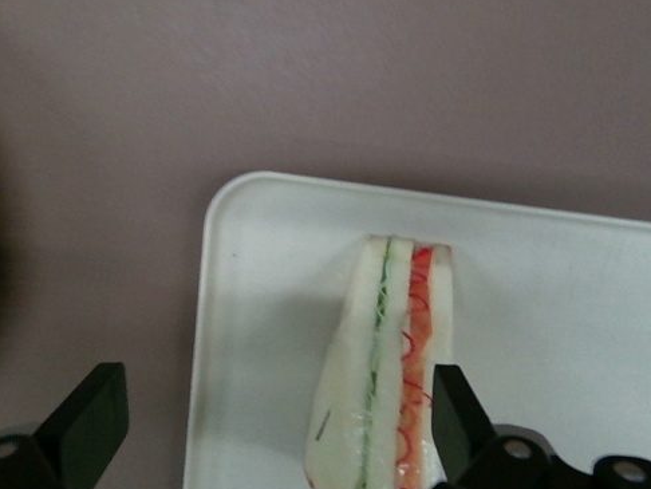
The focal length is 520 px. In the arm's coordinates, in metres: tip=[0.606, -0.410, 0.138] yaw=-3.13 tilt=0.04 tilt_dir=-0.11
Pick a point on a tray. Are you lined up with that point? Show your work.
Tray: at (587, 334)
Where the gripper would land: (308, 258)
Offset right in the image ≈ 0.162 m
Offset up in the image ≈ -0.047 m
Image right, in the arm's axes = (cos(yaw), sin(yaw)) = (cos(-3.13), sin(-3.13)) = (-1.000, -0.012)
Image up, in the arm's axes = (-sin(yaw), cos(yaw)) = (0.012, -1.000)
Move = offset right · image right + offset up · image up = 0.162 · (-1.000, -0.012) + (-0.047) · (0.012, -1.000) = (-0.163, 0.045) m
Target = tip + move = (0.606, -0.410) + (-0.163, 0.045) = (0.443, -0.365) m
Distance to move = √((-0.163)² + 0.045²) = 0.169 m
Lined up (within 0.02 m)? 0.169 ≥ 0.02, so no
